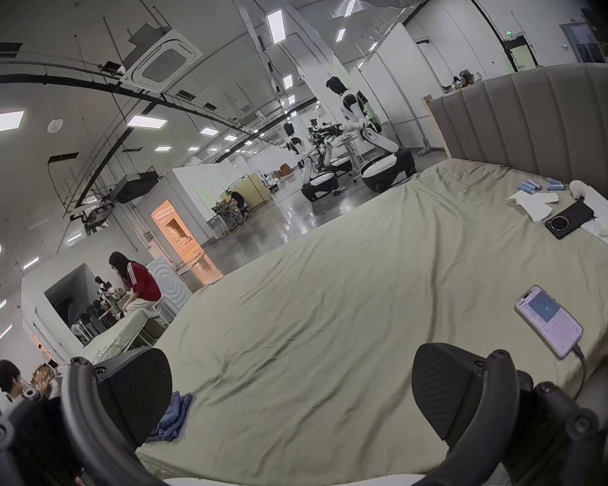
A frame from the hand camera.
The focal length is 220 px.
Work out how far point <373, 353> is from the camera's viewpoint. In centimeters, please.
37.4 cm
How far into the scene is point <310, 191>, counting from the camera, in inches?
158.2 in
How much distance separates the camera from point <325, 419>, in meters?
0.292 m
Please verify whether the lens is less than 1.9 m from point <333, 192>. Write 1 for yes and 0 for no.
0
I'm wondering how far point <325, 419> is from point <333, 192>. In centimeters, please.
363.3 cm
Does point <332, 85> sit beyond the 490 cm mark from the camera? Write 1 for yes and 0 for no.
0
